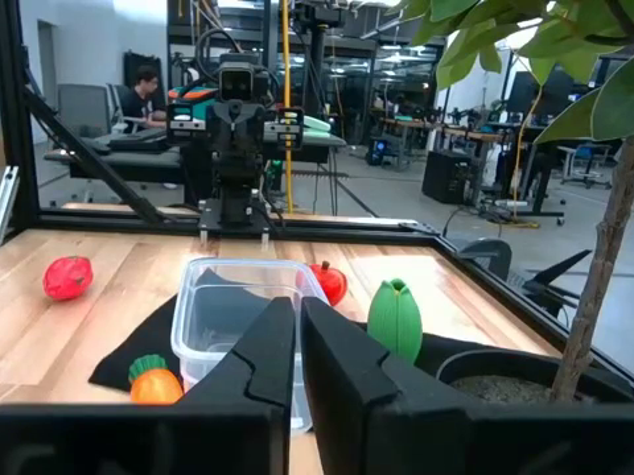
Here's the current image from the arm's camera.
Is the separation between the tupperware seen at (225, 310) and the tool tip below 200 mm? True or false?
false
